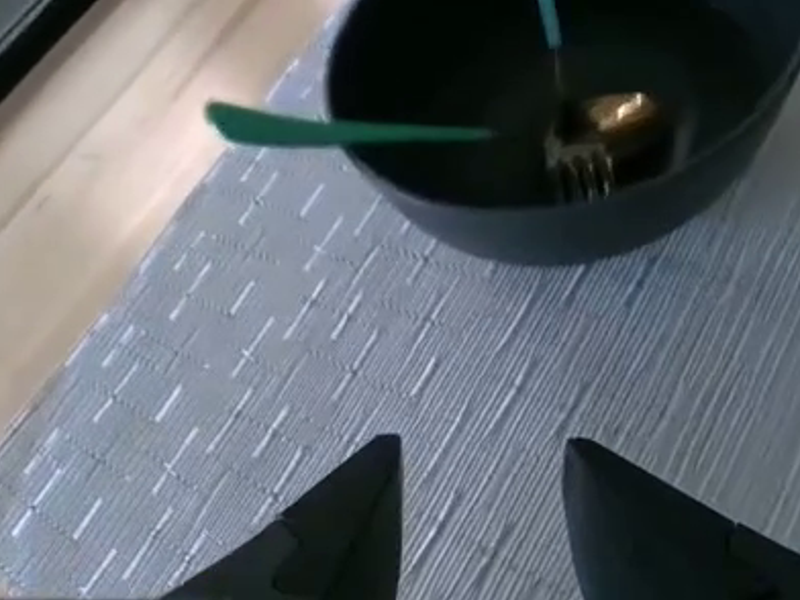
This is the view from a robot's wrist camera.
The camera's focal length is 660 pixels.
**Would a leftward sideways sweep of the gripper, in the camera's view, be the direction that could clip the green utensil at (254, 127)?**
Yes.

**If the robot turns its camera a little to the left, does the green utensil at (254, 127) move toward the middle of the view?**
Yes.

